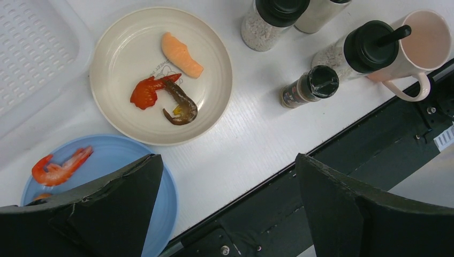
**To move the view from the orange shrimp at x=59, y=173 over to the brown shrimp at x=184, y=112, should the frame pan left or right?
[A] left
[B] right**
[B]

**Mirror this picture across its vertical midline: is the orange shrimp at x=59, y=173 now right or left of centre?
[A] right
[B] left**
[A]

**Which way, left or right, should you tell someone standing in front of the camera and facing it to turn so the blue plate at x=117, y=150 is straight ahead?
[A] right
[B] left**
[A]

